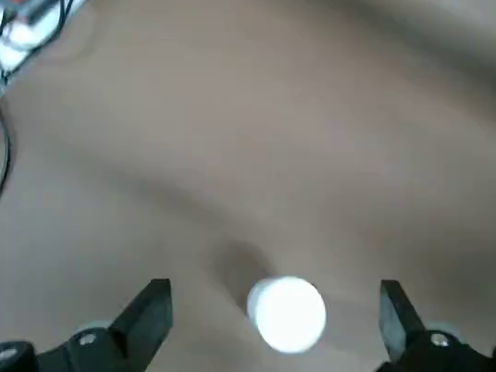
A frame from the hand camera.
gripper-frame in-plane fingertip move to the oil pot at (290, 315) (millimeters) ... 1 to the right / 85 down
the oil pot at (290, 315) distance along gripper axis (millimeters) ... 126
